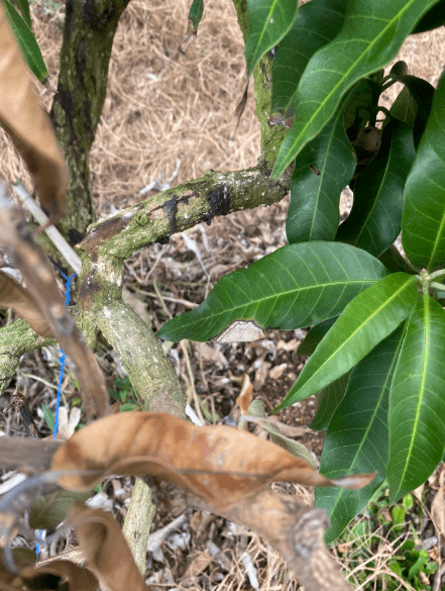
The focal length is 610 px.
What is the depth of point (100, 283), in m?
0.481
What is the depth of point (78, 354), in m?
0.274
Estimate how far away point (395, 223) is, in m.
0.494
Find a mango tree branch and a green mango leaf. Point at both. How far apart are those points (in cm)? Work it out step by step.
Mango tree branch: pixel (182, 211), depth: about 50.5 cm
Green mango leaf: pixel (281, 292), depth: about 44.3 cm
Gap across the image: about 10.2 cm
Depth gap = 50.5 - 44.3 = 6.2 cm
Straight-line distance = sqrt(gap across the image^2 + depth gap^2) = sqrt(10.2^2 + 6.2^2) = 11.9 cm
